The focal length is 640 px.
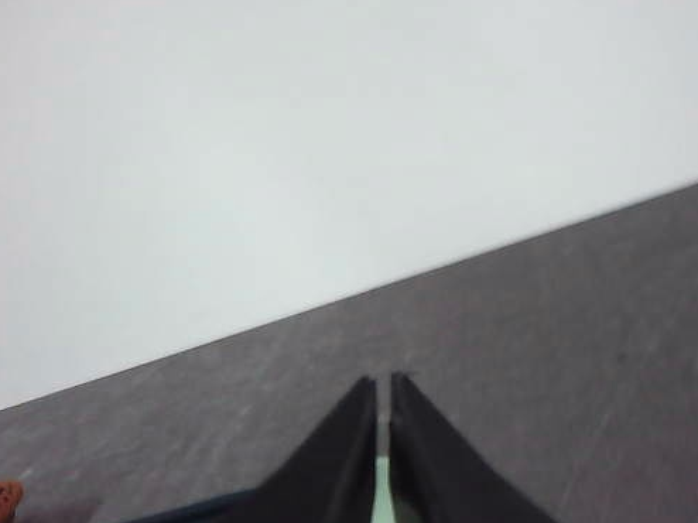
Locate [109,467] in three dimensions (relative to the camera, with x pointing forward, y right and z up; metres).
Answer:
(0.624, -0.225, -0.194)

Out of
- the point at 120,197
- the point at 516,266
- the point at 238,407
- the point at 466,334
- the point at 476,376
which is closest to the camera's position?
the point at 476,376

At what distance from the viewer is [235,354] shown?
0.758 metres

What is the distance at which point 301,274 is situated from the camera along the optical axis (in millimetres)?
784

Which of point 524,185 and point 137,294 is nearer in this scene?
point 524,185

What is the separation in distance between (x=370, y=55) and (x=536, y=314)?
0.326m

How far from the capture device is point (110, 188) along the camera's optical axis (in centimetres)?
77.4

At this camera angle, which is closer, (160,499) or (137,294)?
(160,499)

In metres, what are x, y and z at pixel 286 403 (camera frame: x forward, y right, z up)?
(0.598, -0.058, -0.131)

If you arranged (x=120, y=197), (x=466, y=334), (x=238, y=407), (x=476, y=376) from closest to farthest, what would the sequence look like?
(x=476, y=376)
(x=466, y=334)
(x=238, y=407)
(x=120, y=197)

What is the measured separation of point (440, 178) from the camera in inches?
28.38

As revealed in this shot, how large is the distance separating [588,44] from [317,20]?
0.286m

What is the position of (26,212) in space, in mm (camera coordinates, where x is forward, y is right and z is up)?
(798, -390, 60)

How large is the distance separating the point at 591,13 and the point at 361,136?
0.890 feet

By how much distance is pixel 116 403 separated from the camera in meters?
0.763

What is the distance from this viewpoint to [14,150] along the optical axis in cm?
77.1

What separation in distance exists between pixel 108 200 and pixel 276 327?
251mm

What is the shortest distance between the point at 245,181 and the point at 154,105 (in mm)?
130

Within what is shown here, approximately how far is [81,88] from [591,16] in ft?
1.838

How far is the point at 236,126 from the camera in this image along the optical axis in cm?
72.8

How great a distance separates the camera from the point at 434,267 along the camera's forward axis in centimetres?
75.9

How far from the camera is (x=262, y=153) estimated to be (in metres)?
0.735

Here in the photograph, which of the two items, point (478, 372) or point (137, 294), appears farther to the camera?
point (137, 294)
